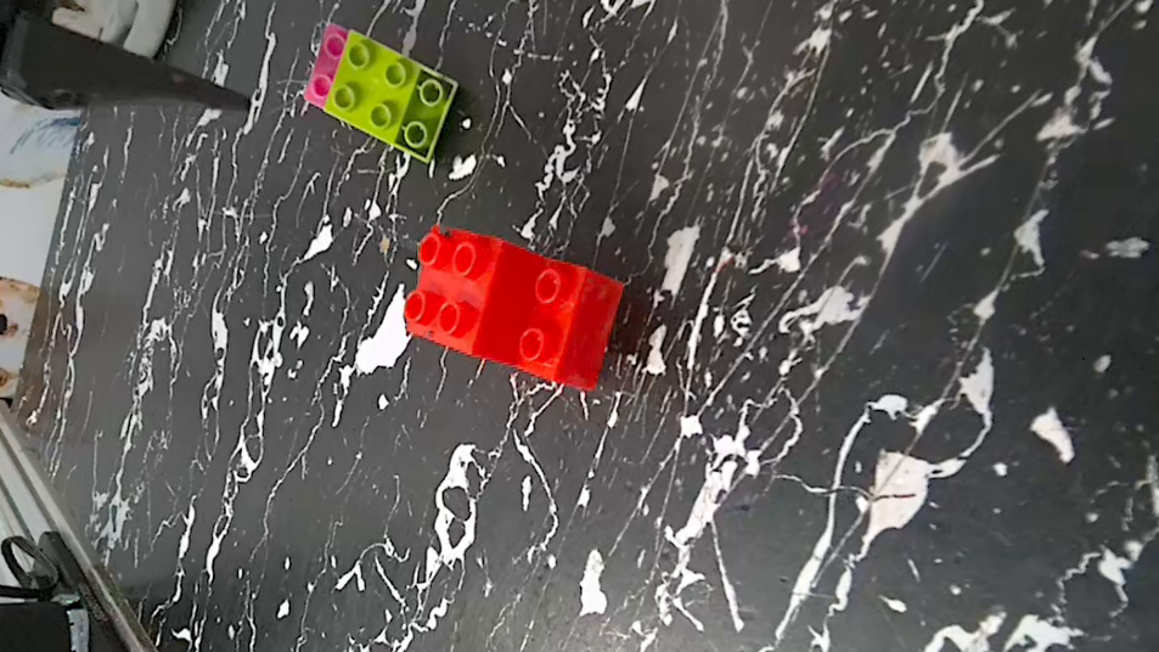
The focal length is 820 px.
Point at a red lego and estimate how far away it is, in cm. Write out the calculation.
Pixel: (500, 302)
Edge pixels: (418, 276), (607, 336)
Apparent size = sqrt((607 - 418)**2 + (336 - 276)**2) = 198 px
Real size ~ 5.9 cm
Depth = focal length * real size / apparent size = 820 * 5.9 / 198 = 24.4 cm
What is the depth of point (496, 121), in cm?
31.9
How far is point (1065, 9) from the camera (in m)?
0.191
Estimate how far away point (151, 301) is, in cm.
52.3
